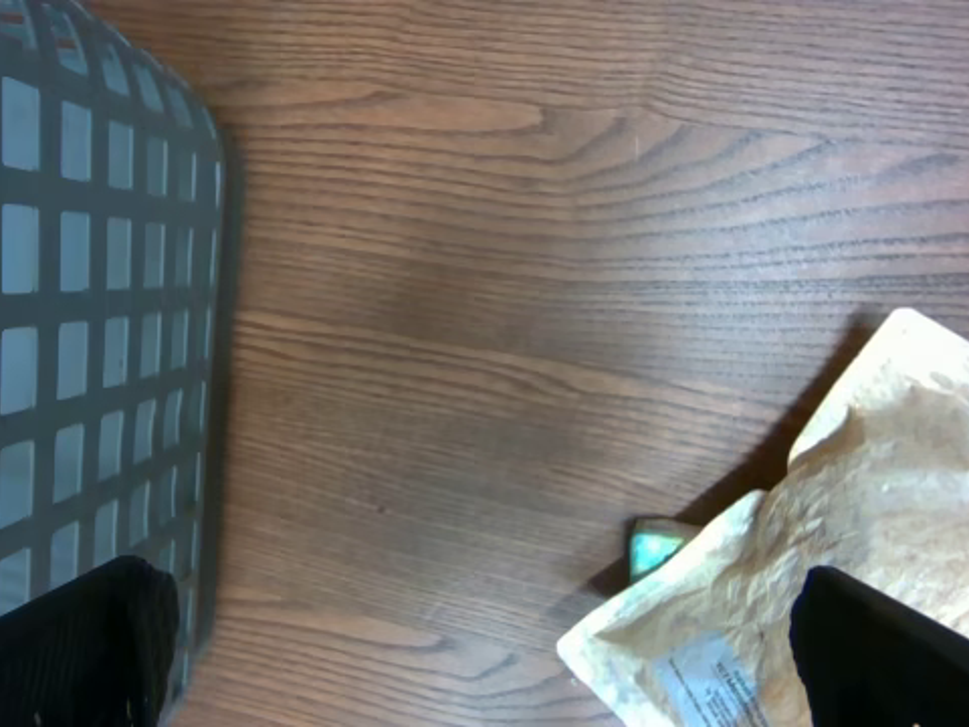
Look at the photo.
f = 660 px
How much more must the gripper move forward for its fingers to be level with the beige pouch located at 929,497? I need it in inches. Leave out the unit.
4.8
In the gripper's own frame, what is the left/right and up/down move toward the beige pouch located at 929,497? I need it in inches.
6.5 right, 3.0 down
